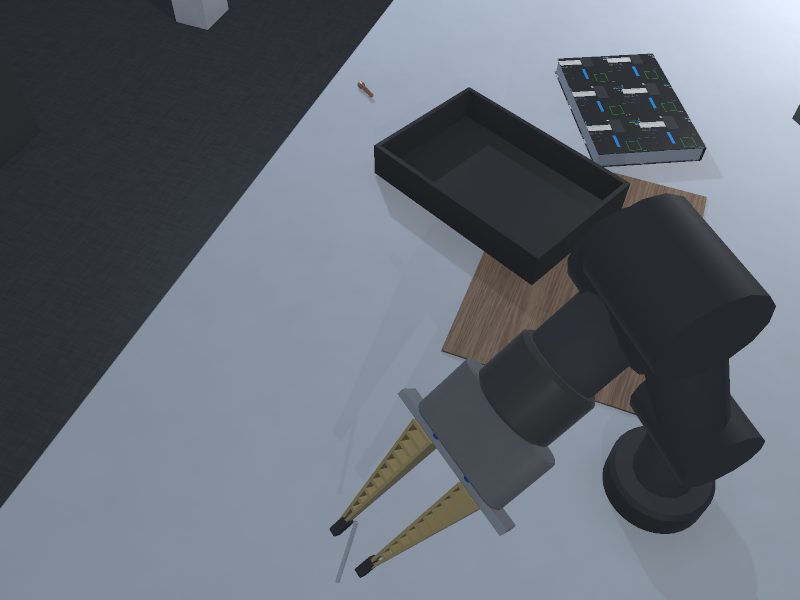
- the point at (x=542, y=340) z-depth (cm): 45.6
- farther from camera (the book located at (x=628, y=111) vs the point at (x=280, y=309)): book located at (x=628, y=111)
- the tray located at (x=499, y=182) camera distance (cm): 92.2
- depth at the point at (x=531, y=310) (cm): 80.3
